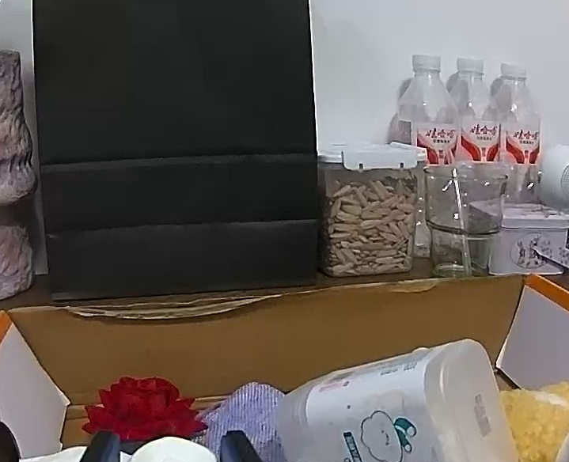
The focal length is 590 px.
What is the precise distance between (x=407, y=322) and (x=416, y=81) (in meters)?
0.380

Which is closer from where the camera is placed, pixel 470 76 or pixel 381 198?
pixel 381 198

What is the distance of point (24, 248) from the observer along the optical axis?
0.556 meters

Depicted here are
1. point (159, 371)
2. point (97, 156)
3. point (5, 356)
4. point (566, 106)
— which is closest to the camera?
point (5, 356)

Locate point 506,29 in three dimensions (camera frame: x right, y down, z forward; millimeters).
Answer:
(293, -260, 694)

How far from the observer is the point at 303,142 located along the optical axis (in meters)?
0.550

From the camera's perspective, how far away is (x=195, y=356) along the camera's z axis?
334 mm

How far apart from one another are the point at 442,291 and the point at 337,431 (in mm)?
167

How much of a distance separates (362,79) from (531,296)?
14.98 inches

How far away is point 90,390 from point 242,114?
0.302 meters

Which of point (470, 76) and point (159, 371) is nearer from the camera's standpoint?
point (159, 371)

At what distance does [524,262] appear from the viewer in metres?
0.611

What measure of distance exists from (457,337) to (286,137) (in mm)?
259

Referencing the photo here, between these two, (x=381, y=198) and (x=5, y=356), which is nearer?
(x=5, y=356)

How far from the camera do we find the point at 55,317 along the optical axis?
1.026 feet

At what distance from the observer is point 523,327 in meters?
0.368

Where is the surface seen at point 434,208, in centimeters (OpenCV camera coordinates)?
(15.6, -2.5, 60.1)

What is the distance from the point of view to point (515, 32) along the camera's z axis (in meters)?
0.698

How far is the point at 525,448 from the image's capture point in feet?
0.712

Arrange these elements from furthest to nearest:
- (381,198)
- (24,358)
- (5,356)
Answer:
(381,198)
(24,358)
(5,356)

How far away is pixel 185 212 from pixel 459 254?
27.9 cm

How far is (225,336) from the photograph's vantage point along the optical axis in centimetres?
33.6

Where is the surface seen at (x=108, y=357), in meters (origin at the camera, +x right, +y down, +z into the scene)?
(-0.100, 0.072, 0.323)
